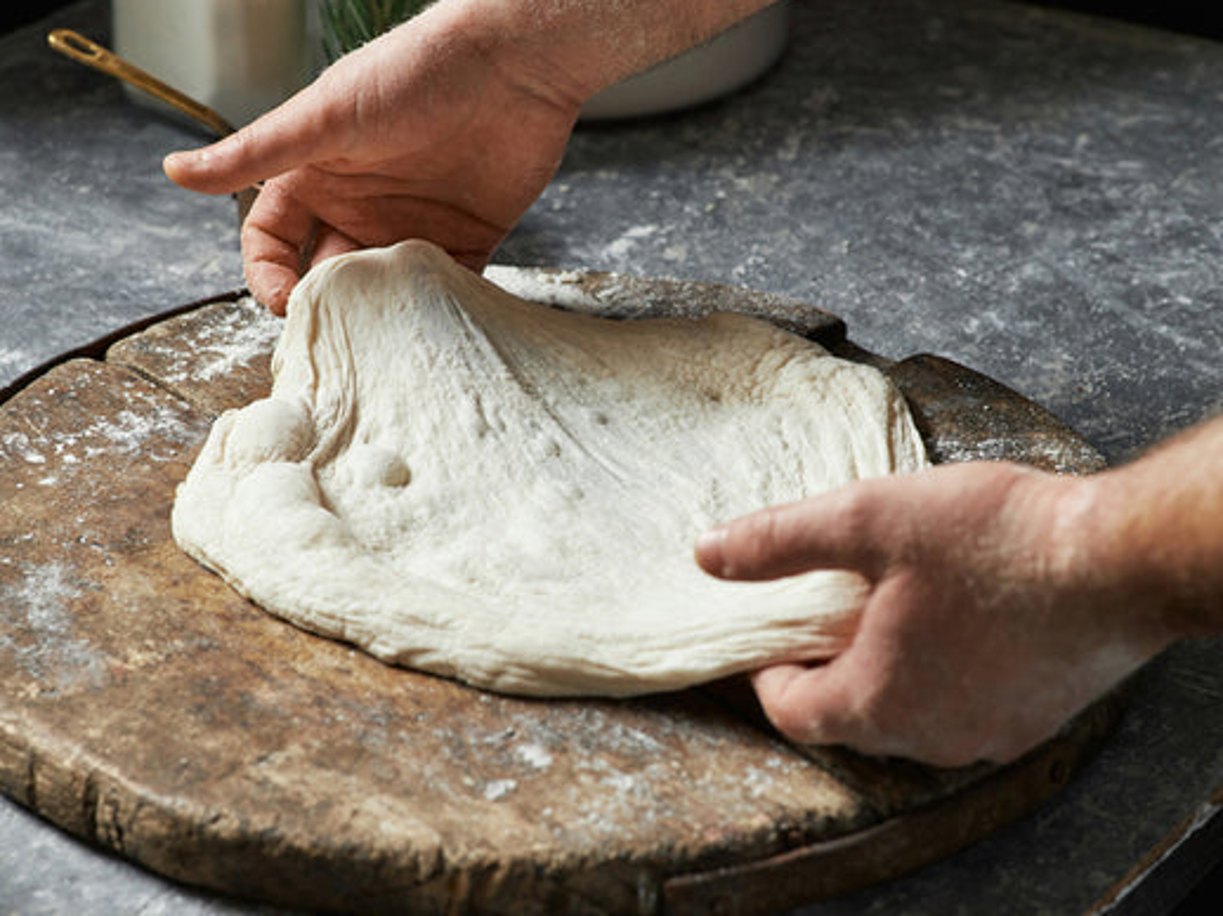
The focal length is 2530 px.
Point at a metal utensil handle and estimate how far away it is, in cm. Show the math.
Location: (135, 76)
Endpoints: (50, 31), (234, 131)
Apparent size = √((234 - 50)² + (131 - 31)²) = 209 px
True size ≈ 8.7 cm
Depth = focal length × true size / apparent size = 2530 × 8.7 / 209 = 105.3 cm
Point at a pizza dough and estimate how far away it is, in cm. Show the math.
Location: (527, 482)
Endpoints: (194, 468), (917, 468)
Apparent size = 917 - 194 = 723 px
True size ≈ 25.3 cm
Depth = focal length × true size / apparent size = 2530 × 25.3 / 723 = 88.5 cm
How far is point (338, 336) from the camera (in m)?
0.938
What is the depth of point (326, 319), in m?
0.944
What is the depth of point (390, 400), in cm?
91.3
